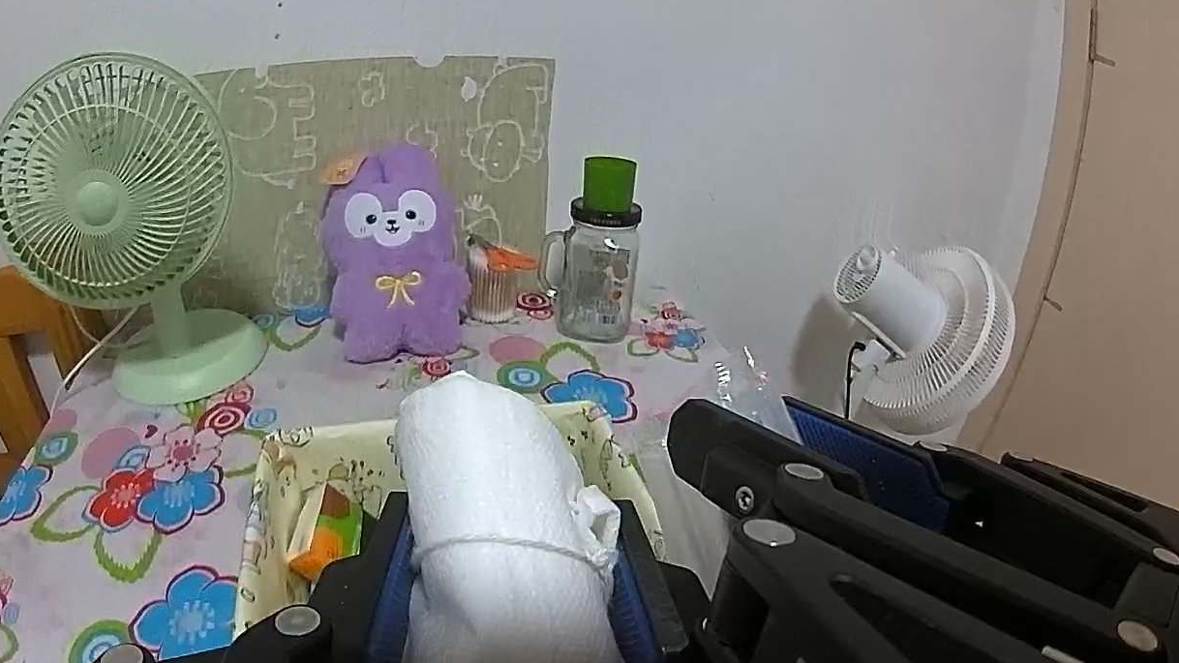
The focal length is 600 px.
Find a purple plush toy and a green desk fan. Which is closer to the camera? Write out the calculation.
Purple plush toy: pixel (392, 255), depth: about 55.6 cm
Green desk fan: pixel (113, 202), depth: about 36.3 cm
Compare the depths: 36.3 < 55.6
Answer: green desk fan
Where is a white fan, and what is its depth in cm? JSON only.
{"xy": [925, 338], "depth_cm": 67.1}
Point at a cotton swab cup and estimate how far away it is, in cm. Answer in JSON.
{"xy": [496, 285], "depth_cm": 63.3}
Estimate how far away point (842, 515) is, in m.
0.071
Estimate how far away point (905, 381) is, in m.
0.689
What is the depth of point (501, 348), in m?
0.603
